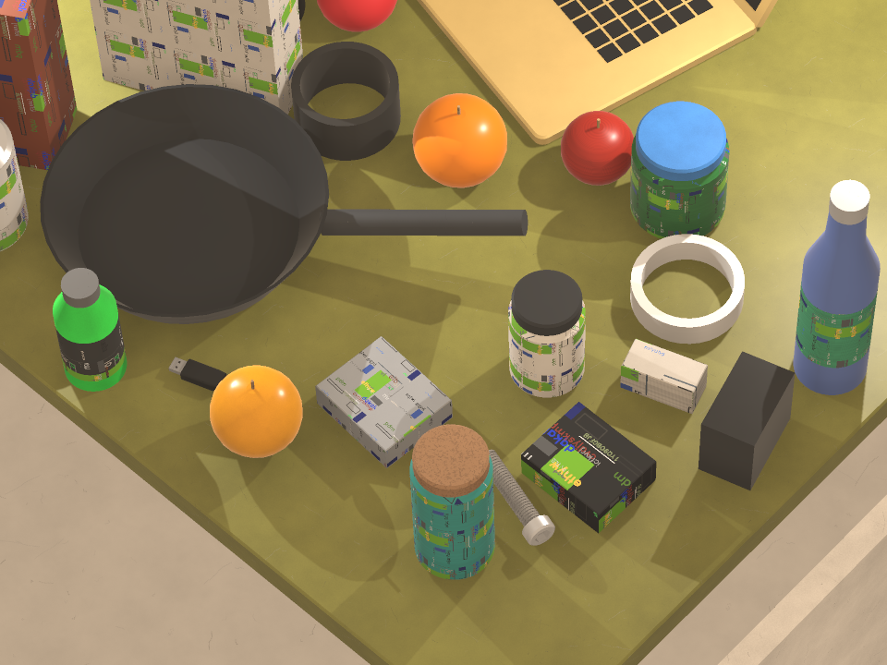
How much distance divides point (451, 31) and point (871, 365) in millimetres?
485

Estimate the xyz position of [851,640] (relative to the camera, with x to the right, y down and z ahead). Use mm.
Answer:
(286, 216, 2464)

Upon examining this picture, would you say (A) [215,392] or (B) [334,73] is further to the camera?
(B) [334,73]

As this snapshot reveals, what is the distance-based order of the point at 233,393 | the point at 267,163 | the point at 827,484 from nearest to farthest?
the point at 233,393 → the point at 267,163 → the point at 827,484

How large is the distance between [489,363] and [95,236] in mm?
353

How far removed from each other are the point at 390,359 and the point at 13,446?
2.971 ft

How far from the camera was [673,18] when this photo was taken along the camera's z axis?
9.987ft

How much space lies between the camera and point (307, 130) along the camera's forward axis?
2.969 m

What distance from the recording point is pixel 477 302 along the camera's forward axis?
2896 millimetres

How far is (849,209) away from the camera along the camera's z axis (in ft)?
8.707

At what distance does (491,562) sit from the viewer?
2756 mm

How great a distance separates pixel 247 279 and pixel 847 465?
3.009 feet

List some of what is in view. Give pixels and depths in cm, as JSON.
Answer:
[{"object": "bolt", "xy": [521, 504], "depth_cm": 276.2}]

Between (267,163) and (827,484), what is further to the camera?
(827,484)

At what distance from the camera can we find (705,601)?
11.527 feet

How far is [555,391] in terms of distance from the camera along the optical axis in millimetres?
2827

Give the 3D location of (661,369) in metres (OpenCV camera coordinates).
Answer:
(0.174, 0.030, 2.814)

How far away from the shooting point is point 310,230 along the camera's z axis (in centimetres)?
290.6
